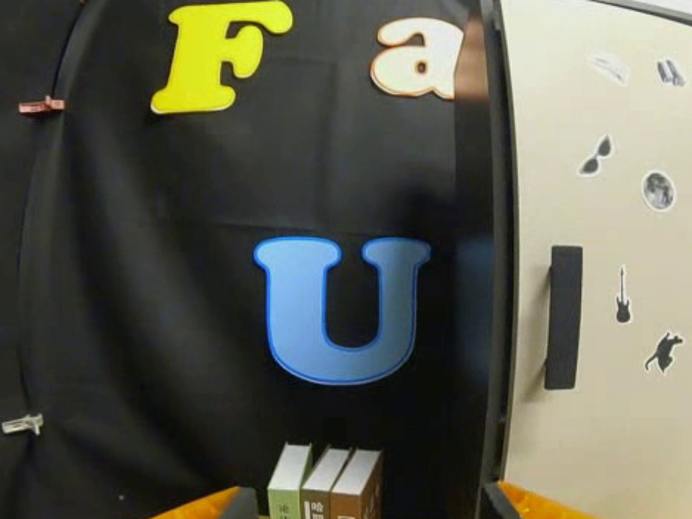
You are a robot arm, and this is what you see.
**Question:** What's the distance from my viewpoint to point (455, 31)?
**Answer:** 87.9 centimetres

**Question:** Give me the depth of point (108, 258).
**Answer:** 78.6 centimetres

**Question:** From this vantage point, how far off is point (359, 0)?
**Answer:** 86.6 centimetres

**Question:** Looking at this photo, is point (571, 42) farther from the camera than point (281, 111)? Yes or no?
**Answer:** no

**Question:** I need to know if point (161, 58) is closer than 160 centimetres to the camera. Yes or no?
**Answer:** yes

**Question:** How far are point (571, 42) and point (62, 469) from each other?
**Answer:** 111.5 centimetres

**Question:** Kindly provide the distance between point (359, 0) and point (161, 58).
**Answer:** 43.5 centimetres

